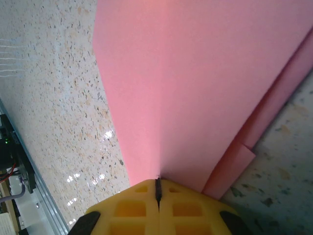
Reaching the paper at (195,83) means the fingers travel 0.012 m right, 0.054 m up and 0.002 m back.
